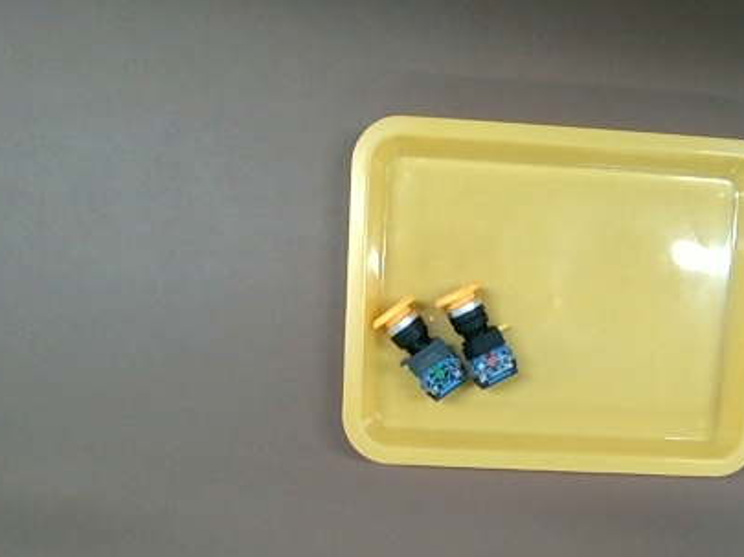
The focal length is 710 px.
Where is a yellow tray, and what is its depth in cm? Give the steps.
Pixel: (618, 245)
Endpoints: (550, 468), (570, 129)
Size in pixels = sqrt((570 - 550)^2 + (468 - 129)^2) = 340 px
Real size ≈ 26.7 cm
Depth = focal length * real size / size in pixels = 710 * 26.7 / 340 = 55.8 cm
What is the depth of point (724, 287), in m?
0.59
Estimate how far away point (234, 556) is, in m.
0.59
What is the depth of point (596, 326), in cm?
58.5
